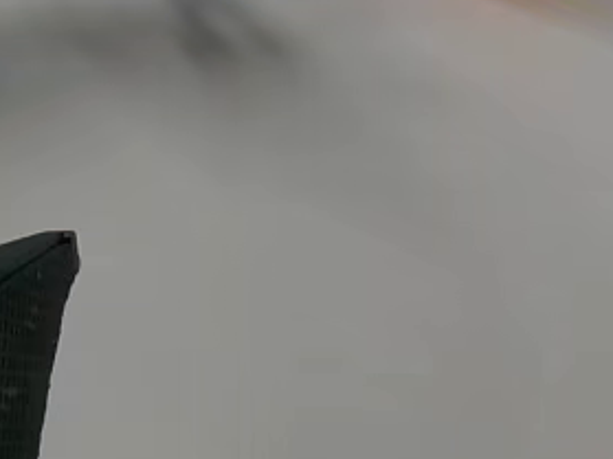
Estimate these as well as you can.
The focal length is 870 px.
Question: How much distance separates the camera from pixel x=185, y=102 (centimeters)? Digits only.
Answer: 30.9

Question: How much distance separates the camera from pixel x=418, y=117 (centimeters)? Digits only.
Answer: 30.1

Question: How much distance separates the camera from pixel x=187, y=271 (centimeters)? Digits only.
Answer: 24.4

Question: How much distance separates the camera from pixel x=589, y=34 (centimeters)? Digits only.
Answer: 34.5

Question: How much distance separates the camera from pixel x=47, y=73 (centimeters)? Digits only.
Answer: 32.5

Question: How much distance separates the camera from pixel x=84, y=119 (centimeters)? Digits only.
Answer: 30.2

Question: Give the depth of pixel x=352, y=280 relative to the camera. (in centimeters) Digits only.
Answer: 24.0

